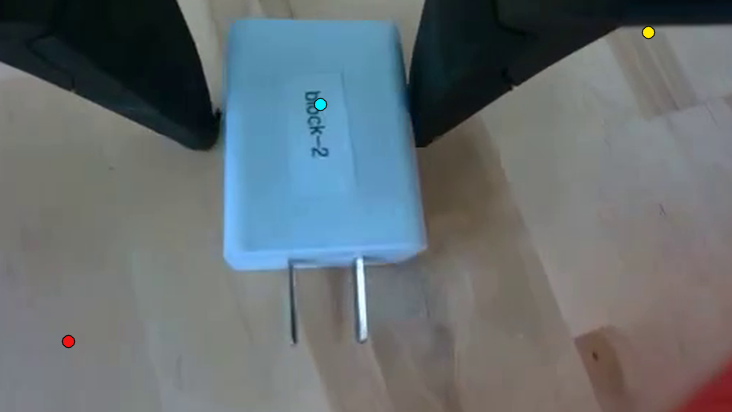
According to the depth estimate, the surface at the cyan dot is 9 centimeters from the camera.
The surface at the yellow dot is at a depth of 13 centimeters.
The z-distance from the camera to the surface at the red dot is 9 centimeters.
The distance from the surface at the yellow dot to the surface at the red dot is 16 centimeters.
